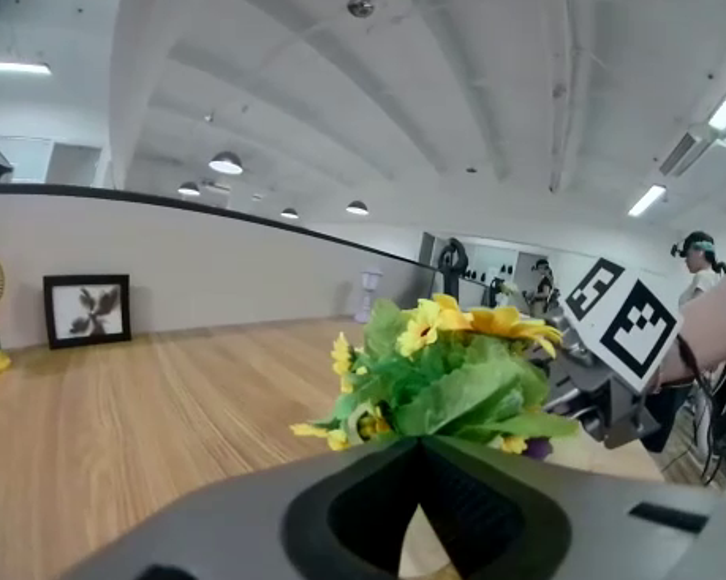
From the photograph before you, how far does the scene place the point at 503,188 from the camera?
4.338 meters

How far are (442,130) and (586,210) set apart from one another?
3.187 m

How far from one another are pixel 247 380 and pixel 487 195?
552.6 centimetres

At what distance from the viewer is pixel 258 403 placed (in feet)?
0.840

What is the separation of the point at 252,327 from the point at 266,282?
0.390 ft

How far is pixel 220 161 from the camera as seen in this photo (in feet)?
10.334

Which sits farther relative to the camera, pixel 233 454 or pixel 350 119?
pixel 350 119

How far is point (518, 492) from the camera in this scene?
45 millimetres

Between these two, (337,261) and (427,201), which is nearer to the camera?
(337,261)

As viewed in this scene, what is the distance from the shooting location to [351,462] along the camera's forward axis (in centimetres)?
7.6

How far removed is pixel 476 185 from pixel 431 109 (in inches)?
85.03

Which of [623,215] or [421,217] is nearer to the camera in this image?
[623,215]

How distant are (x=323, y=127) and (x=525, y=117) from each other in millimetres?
3300

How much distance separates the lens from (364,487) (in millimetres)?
64

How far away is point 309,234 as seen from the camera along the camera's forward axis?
66.9 cm

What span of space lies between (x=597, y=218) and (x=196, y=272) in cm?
569.7

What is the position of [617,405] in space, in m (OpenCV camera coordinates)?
(0.170, 0.076, 0.092)

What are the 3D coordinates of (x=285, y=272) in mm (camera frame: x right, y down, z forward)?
(-202, -47, 628)

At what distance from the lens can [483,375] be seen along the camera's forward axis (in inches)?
4.18

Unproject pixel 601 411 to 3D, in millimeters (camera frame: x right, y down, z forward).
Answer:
(179, 91, 109)

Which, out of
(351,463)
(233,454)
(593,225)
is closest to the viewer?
(351,463)

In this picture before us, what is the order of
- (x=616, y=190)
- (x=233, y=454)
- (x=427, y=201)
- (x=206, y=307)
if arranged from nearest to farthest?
1. (x=233, y=454)
2. (x=206, y=307)
3. (x=616, y=190)
4. (x=427, y=201)

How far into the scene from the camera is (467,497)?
58mm
